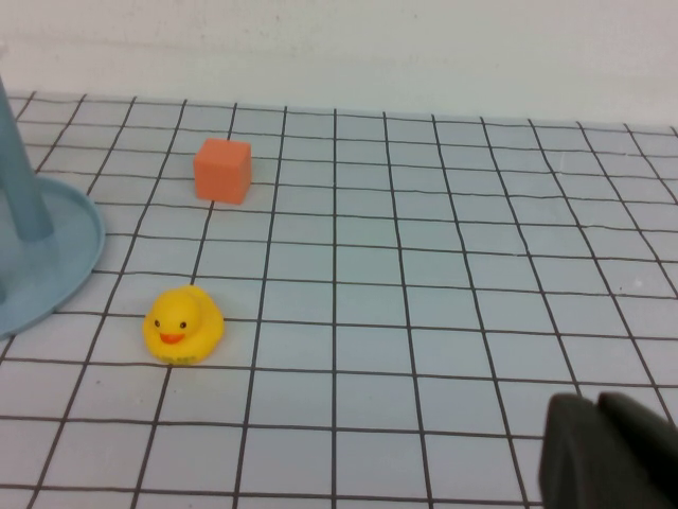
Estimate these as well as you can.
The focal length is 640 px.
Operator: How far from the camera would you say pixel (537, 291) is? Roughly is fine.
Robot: 0.46 meters
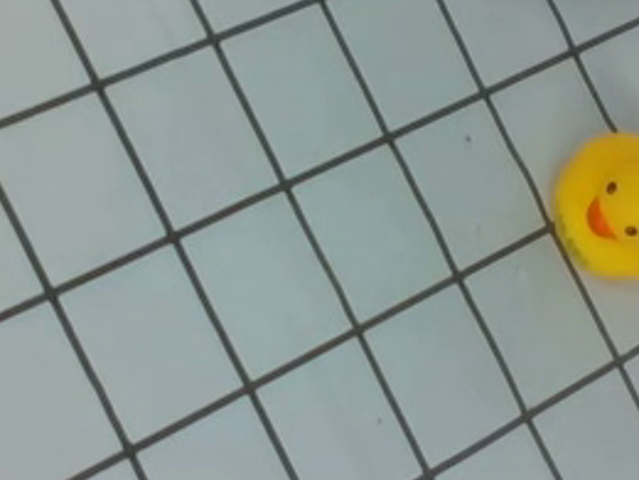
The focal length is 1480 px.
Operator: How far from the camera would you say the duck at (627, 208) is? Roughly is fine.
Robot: 0.45 meters
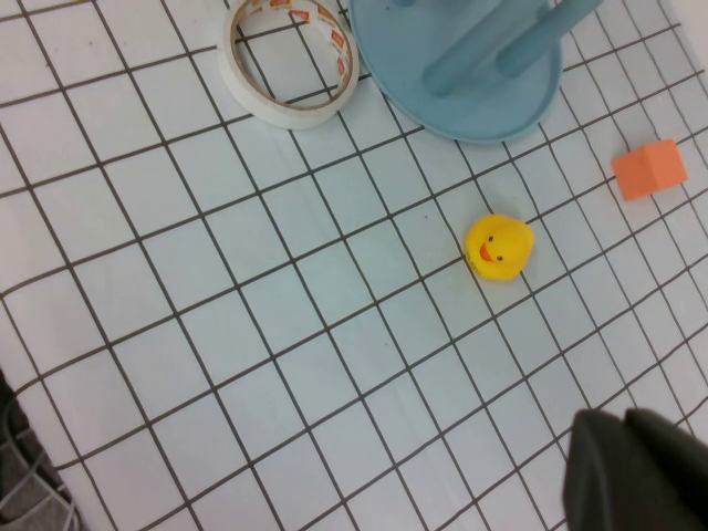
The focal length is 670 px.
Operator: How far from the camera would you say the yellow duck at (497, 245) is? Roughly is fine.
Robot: 0.45 meters
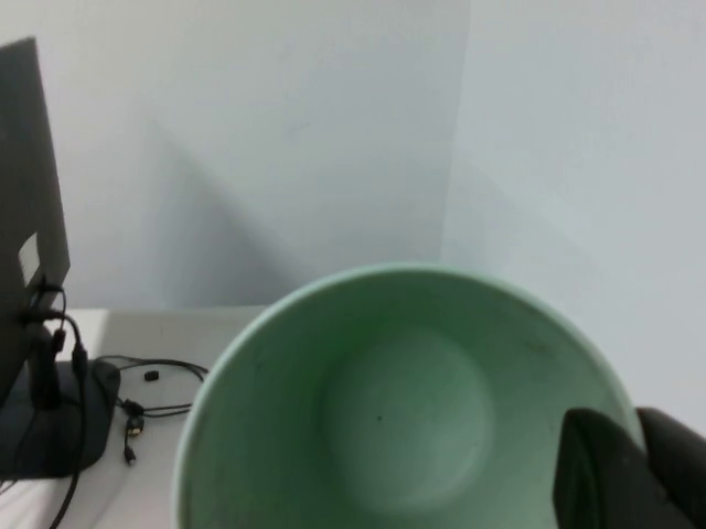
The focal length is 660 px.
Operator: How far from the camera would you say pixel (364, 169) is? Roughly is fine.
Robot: 0.92 meters
